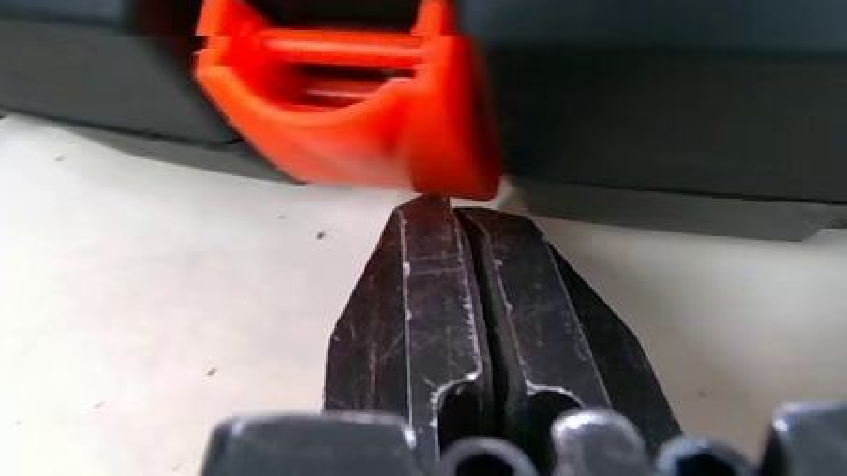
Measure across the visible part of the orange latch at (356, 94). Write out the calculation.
Physical size ≈ 2.7 cm
Edges: (204, 91), (476, 97)
Size in the image = √((476 − 204)² + (97 − 91)²) = 272 px
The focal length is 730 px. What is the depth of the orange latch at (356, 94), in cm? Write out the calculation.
Depth = focal length × physical size / size in the image = 730 × 2.7 / 272 = 7.2 cm
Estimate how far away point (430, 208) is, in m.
0.086
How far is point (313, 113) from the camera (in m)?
0.070
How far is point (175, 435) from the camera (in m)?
0.109
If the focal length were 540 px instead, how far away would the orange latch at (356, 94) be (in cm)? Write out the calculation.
Depth = focal length × physical size / size in the image = 540 × 2.7 / 272 = 5.4 cm
